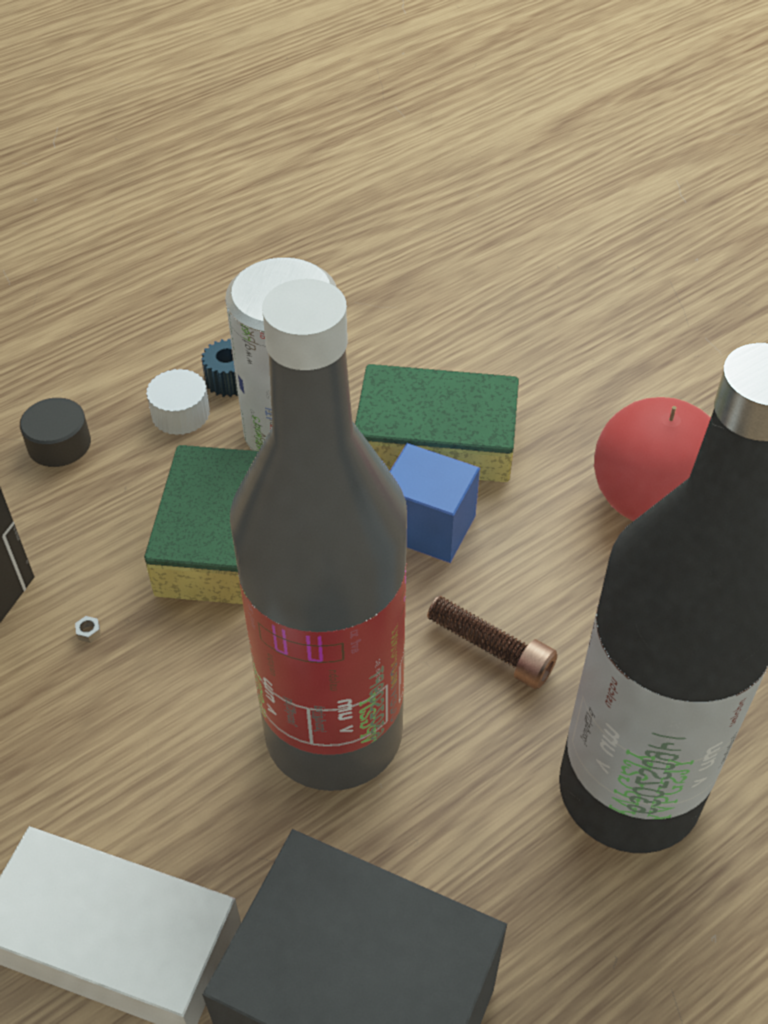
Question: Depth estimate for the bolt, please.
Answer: 67.5 cm

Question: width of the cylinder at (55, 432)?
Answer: 4.1 cm

